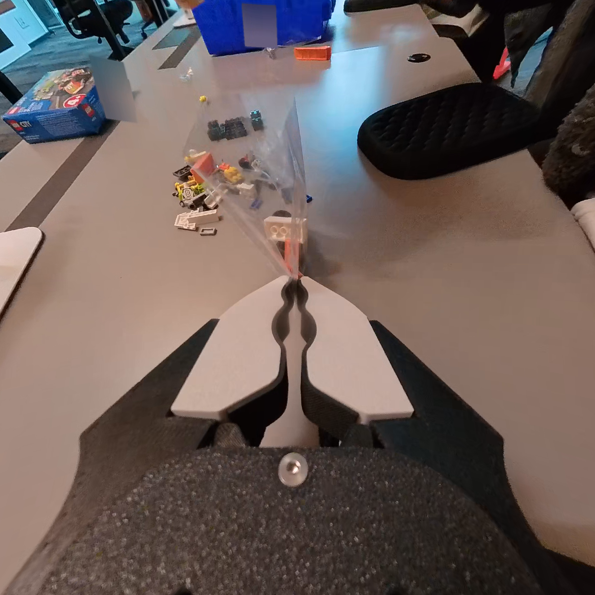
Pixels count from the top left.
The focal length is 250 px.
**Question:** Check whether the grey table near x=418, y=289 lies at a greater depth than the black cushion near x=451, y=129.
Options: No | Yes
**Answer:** No

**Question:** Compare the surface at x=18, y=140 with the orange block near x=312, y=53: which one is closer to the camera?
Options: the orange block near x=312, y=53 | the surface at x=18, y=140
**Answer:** the orange block near x=312, y=53

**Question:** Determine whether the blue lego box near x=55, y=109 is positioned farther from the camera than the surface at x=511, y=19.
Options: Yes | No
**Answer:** No

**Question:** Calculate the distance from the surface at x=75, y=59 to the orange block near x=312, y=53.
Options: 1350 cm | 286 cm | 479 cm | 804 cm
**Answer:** 479 cm

